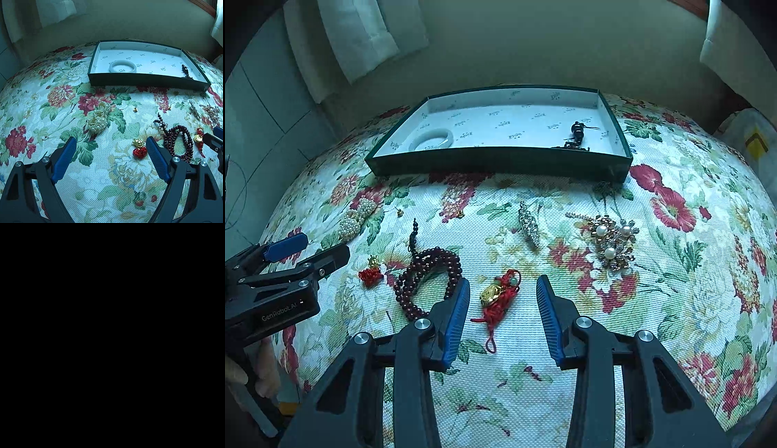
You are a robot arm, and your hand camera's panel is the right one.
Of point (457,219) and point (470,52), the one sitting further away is point (470,52).
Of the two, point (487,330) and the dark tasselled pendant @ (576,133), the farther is the dark tasselled pendant @ (576,133).
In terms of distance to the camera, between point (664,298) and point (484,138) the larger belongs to point (484,138).
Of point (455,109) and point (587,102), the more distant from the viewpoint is point (455,109).
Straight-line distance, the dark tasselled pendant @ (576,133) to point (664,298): 21.5 centimeters.
